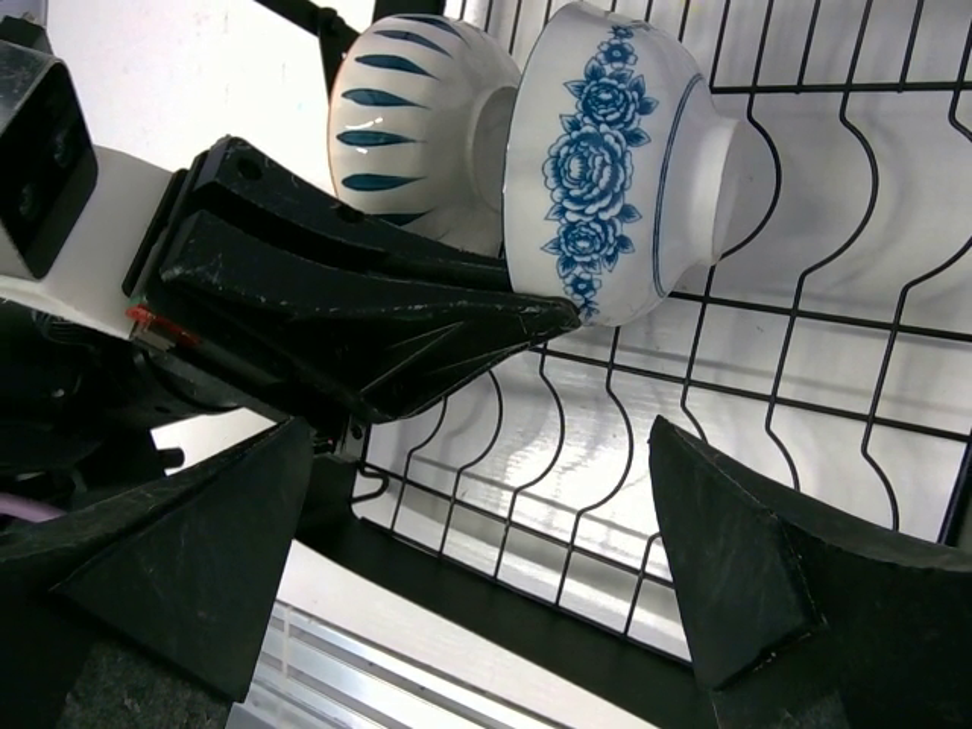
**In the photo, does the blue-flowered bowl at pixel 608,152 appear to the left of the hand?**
No

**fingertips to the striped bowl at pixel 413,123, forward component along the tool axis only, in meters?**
Approx. 0.138 meters

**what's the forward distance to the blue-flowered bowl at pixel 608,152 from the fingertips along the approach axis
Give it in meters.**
Approx. 0.081 meters

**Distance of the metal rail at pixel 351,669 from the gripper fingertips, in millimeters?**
Approx. 320 millimeters

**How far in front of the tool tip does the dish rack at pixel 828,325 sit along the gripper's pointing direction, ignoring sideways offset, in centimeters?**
Approx. 8.8 centimeters

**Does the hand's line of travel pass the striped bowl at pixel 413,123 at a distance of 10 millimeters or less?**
No

